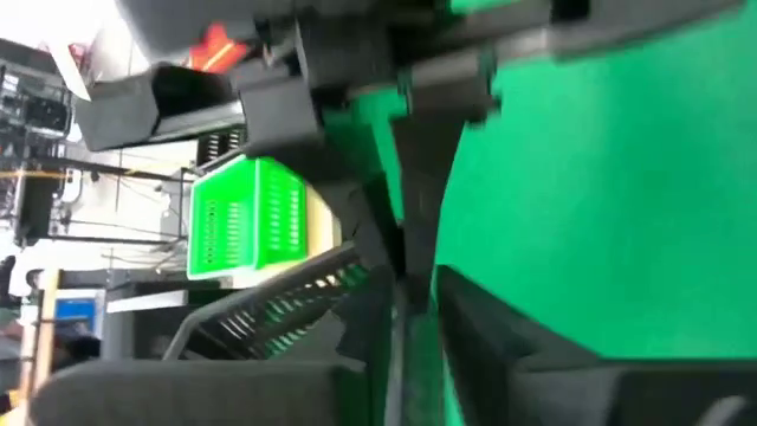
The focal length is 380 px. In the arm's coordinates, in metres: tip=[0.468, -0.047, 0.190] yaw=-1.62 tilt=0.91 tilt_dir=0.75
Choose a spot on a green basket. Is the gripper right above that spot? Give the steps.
Green basket: pixel (261, 213)
Where the gripper would land: (597, 296)
Error right in the image ≈ -0.235 m
Error up in the image ≈ 0.077 m
Image right, in the arm's axes = (cos(yaw), sin(yaw)) = (cos(-1.62), sin(-1.62)) = (-0.049, -0.999)
Image up, in the arm's axes = (-sin(yaw), cos(yaw)) = (0.999, -0.049)
Move = error right · image right + error up · image up = -0.235 · (-0.049, -0.999) + 0.077 · (0.999, -0.049) = (0.088, 0.231) m
Goal = tip + move = (0.468, -0.047) + (0.088, 0.231) = (0.556, 0.184) m
Length of the move = √(0.088² + 0.231²) = 0.247 m
Lined up (within 0.02 m)? 0.247 ≥ 0.02, so no
